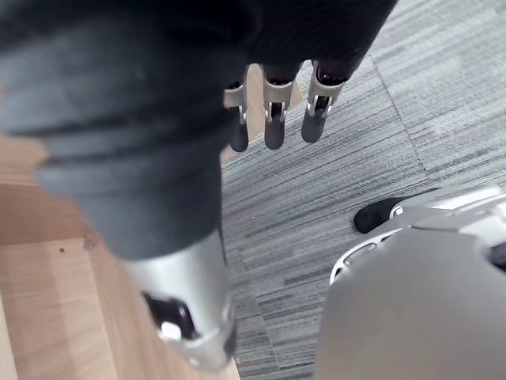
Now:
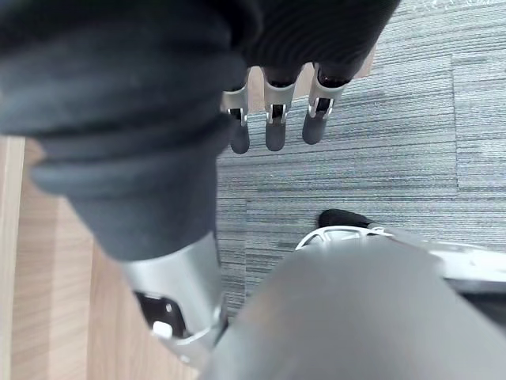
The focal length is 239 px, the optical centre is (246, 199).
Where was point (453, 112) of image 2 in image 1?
[392, 105]
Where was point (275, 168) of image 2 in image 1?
[254, 209]
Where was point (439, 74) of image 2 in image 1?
[367, 75]
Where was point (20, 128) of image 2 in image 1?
on the gripper
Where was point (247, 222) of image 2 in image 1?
[247, 270]
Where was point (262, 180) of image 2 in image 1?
[246, 226]
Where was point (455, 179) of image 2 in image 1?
[420, 164]
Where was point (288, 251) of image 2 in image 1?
[296, 286]
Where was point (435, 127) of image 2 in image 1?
[381, 124]
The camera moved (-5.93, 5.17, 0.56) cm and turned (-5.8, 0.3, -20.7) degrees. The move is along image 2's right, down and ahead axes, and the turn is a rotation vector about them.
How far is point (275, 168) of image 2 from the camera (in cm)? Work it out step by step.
In image 1: (254, 209)
Lens distortion: small
Corrected for the turn = (254, 209) rotated by (5.8, -0.3, 20.7) degrees = (253, 187)
Parallax in x = 253 − 275 = -22 px
Pixels from centre = 253 − 246 = 7 px
Depth = (focal length × move right − pixels from centre × move ahead) / parallax = (239 × (-5.93) − 7 × 0.56) / (-22) = (-1417.27 − 3.92) / (-22) = -1421.19 / (-22) = 64.6 cm
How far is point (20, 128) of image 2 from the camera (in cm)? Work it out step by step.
In image 1: it moves with the camera, so can't triangulate
Depth by eye ≈ 4.5 cm
